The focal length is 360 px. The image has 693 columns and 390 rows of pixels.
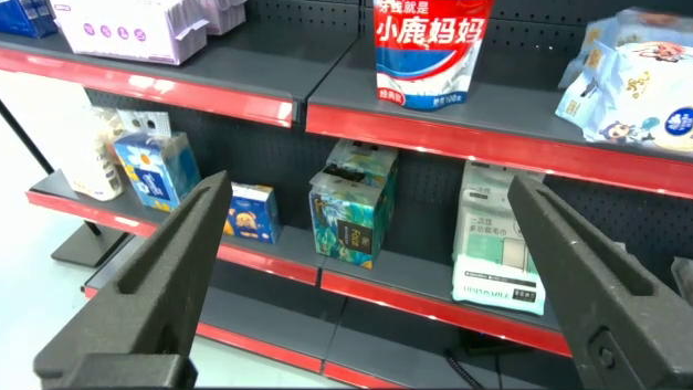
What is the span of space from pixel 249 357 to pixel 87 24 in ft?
2.84

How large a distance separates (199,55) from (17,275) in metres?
1.12

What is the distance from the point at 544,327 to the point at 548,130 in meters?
0.41

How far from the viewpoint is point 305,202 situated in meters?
0.89

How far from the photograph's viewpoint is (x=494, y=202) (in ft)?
2.45

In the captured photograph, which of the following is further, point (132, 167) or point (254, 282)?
point (254, 282)

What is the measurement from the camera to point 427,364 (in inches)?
37.18

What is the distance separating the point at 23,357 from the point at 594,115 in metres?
1.43

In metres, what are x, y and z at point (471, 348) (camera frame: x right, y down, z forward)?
(0.334, 0.413, 0.958)

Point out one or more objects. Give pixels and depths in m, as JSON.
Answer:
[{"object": "teal carton", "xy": [348, 222], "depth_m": 0.685}]

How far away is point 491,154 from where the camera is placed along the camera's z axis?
0.47 metres

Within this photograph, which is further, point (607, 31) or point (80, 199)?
point (80, 199)

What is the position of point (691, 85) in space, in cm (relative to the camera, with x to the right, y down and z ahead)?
(35.7, -11.3, 37.6)

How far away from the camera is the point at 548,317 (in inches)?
26.78

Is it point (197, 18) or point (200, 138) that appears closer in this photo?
point (197, 18)

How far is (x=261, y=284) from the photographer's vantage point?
3.554ft

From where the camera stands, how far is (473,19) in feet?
1.48

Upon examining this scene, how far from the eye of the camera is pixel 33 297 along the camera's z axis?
1112mm
